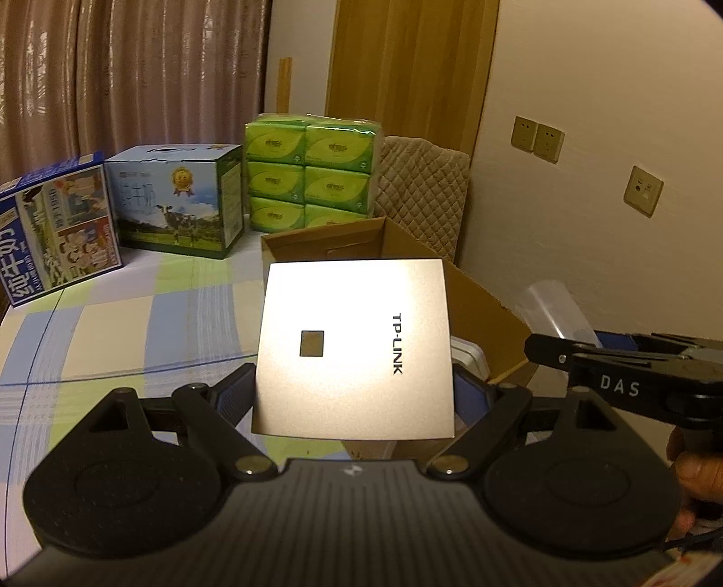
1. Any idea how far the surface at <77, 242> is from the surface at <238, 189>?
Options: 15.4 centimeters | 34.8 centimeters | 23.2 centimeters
34.8 centimeters
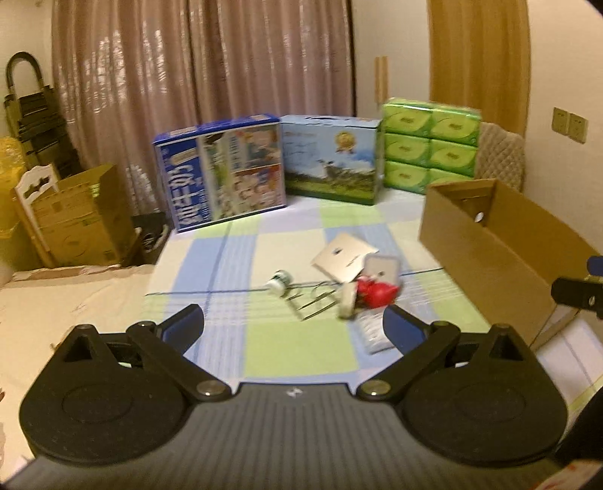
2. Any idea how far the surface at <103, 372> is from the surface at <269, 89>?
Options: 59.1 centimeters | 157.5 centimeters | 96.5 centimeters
157.5 centimeters
